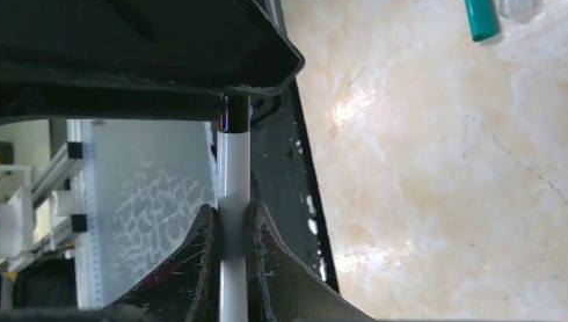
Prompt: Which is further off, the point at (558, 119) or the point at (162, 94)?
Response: the point at (558, 119)

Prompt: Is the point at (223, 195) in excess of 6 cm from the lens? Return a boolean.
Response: true

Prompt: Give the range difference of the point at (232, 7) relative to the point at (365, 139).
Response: approx. -22 cm

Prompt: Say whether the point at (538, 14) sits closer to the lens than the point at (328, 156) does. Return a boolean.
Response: true

